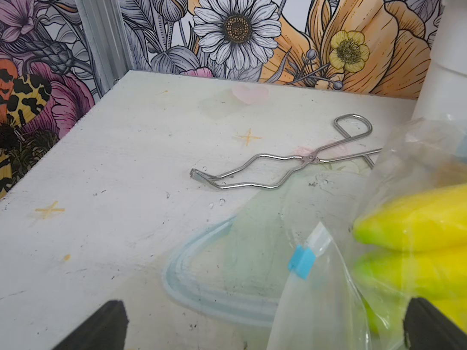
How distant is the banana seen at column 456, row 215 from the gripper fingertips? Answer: approximately 13.3 cm
